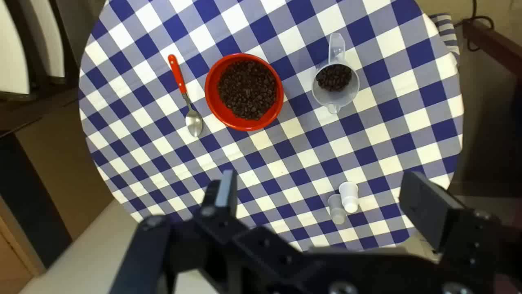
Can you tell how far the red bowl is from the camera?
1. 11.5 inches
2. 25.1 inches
2
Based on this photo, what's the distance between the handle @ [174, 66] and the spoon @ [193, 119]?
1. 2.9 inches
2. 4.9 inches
2
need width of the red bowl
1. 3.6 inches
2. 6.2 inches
2
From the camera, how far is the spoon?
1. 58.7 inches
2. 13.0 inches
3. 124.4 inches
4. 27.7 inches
4
